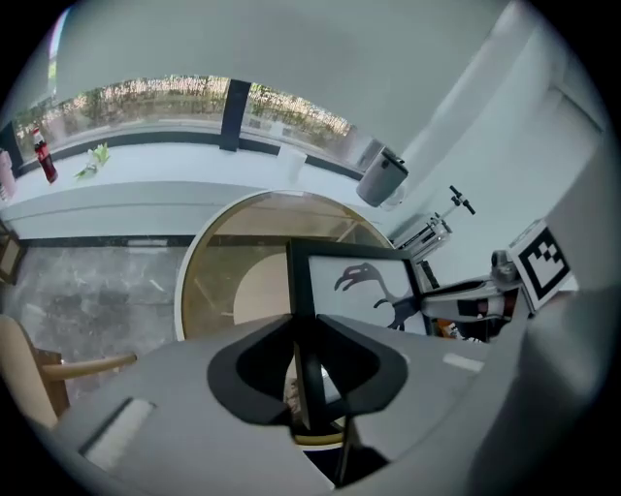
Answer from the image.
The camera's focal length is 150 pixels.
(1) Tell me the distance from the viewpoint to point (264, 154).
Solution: 0.627 m
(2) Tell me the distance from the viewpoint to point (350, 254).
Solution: 0.154 m
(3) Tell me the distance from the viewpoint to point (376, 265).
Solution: 0.166 m
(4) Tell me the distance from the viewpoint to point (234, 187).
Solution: 0.443 m
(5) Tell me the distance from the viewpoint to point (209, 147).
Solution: 0.490 m
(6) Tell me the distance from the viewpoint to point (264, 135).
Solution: 0.634 m
